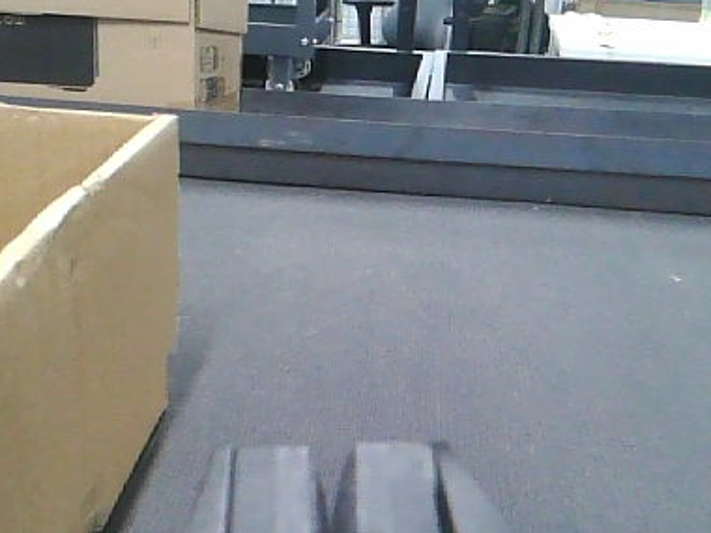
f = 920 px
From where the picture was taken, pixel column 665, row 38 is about 219 centimetres away.
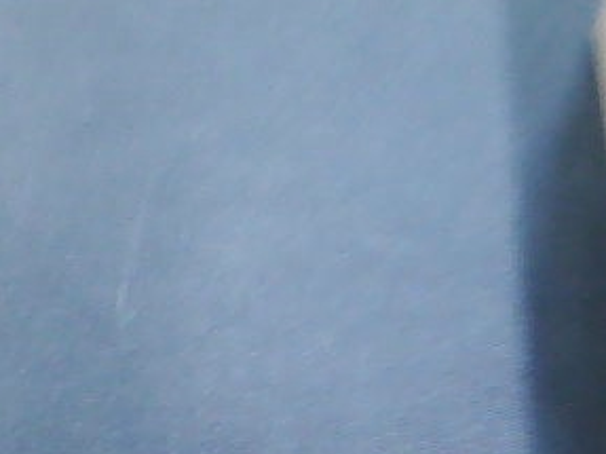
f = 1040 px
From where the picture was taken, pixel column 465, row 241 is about 41 centimetres away.
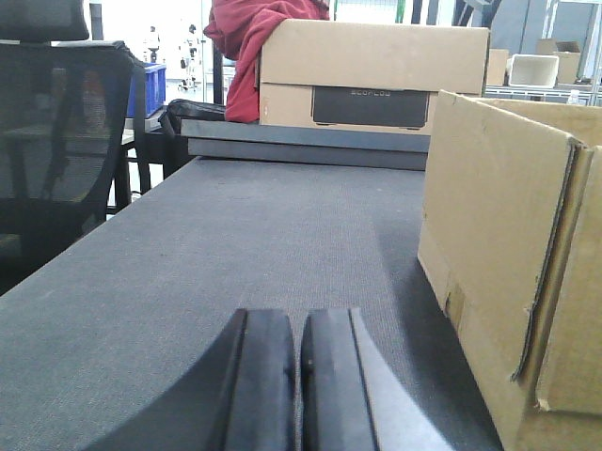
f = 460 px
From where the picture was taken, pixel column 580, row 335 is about 25 centimetres away.
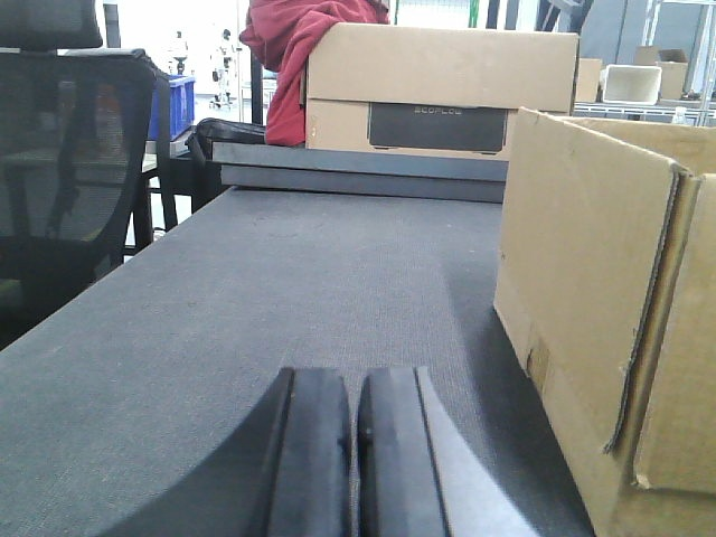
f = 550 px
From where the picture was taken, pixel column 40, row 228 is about 107 centimetres away.
